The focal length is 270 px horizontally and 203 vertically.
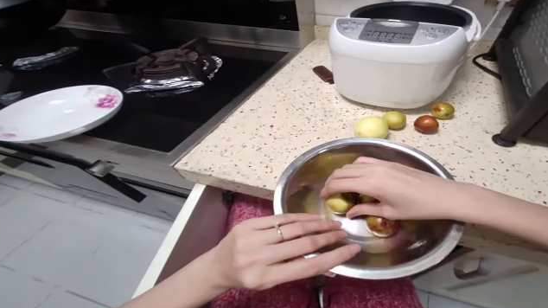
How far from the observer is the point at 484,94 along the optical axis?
1.468 feet

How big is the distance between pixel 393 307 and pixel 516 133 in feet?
1.289

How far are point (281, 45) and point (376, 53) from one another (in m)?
0.570

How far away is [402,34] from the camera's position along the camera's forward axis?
0.317m

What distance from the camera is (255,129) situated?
475 millimetres

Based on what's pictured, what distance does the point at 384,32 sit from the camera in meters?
0.329

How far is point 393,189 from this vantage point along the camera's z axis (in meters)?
0.245

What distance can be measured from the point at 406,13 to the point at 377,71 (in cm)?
19.5

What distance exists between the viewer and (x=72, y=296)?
125.8 centimetres

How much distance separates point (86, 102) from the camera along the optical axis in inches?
23.66

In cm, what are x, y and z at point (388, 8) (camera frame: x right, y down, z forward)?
(20.0, -34.4, 41.6)

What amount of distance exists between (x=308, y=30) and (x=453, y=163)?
0.550 meters

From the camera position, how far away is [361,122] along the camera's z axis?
1.254 feet

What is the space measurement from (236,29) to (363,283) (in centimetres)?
92.0

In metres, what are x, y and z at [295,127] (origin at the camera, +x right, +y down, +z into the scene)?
(0.038, -0.059, 0.461)

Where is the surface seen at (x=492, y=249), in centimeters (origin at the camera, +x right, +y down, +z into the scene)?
(25.7, 15.2, 29.4)

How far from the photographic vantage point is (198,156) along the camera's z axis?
45.4cm
